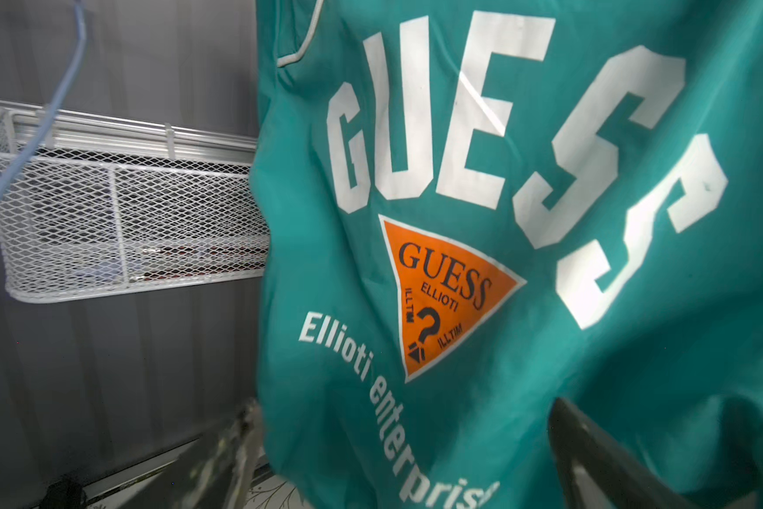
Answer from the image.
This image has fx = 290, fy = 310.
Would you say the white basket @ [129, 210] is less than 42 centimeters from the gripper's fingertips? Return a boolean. true
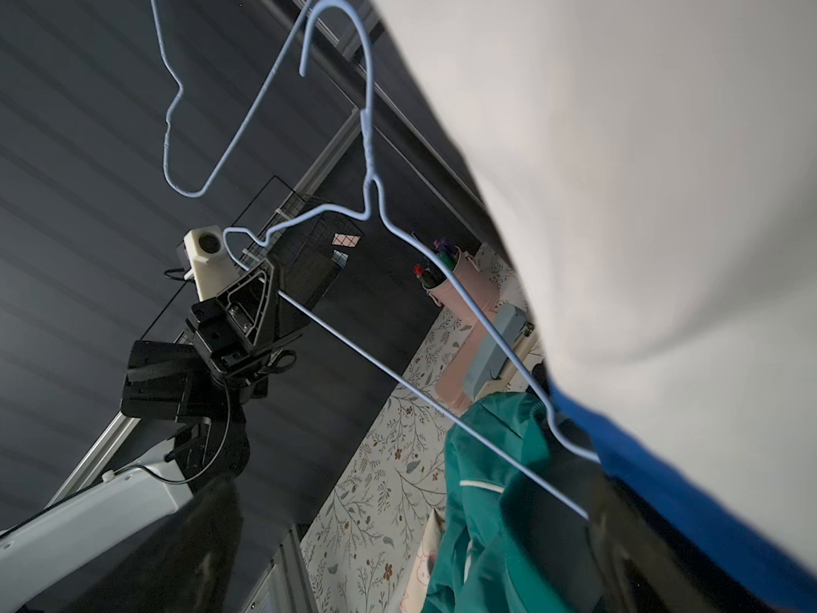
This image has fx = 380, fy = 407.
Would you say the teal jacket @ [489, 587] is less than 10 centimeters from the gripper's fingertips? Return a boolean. false
